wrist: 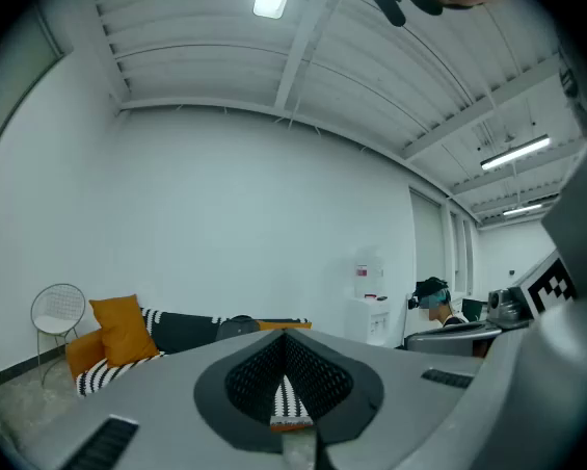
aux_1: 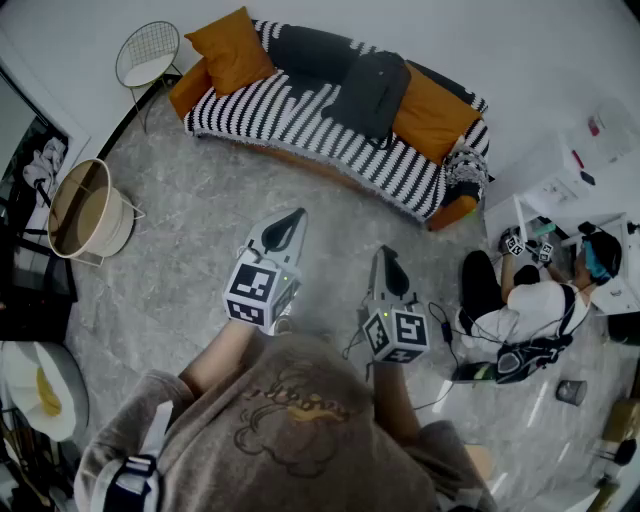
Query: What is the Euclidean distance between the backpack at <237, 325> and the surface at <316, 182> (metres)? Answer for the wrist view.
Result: 1.51 metres
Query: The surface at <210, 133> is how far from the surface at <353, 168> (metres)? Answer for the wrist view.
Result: 1.69 metres
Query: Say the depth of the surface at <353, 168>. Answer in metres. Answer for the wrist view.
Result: 1.86 metres
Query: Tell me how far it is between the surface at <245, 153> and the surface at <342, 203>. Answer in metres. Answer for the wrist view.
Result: 1.13 metres
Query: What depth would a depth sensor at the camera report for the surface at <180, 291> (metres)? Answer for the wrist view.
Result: 1.02 metres
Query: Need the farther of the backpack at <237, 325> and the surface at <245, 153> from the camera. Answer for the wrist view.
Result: The surface at <245, 153>
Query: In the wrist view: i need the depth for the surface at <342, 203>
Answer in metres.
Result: 1.68 metres
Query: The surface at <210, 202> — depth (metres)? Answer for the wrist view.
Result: 1.24 metres
